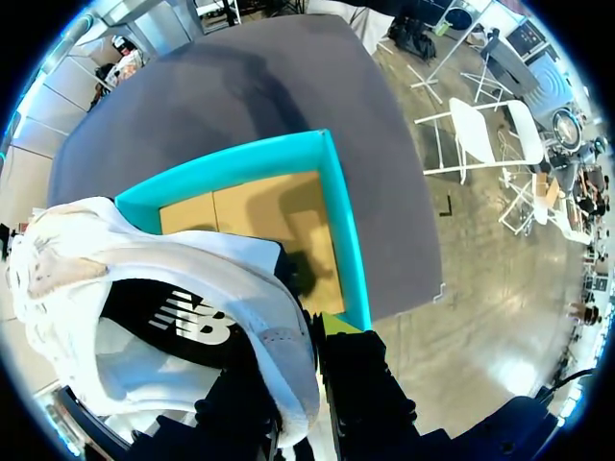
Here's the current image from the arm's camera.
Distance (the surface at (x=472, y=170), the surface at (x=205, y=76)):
186.5 centimetres.
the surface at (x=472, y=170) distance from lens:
120.8 centimetres.
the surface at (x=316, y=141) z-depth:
26.2 centimetres.
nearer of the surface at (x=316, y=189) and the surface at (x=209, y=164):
The surface at (x=209, y=164).
